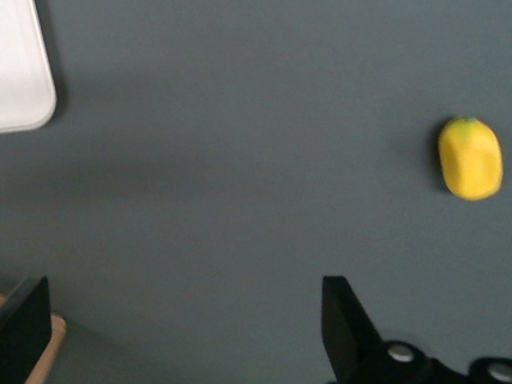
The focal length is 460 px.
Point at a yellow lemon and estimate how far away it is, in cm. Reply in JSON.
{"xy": [469, 144], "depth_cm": 41.3}
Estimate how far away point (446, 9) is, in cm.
41.5
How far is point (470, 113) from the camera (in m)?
0.447
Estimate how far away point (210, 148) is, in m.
0.464
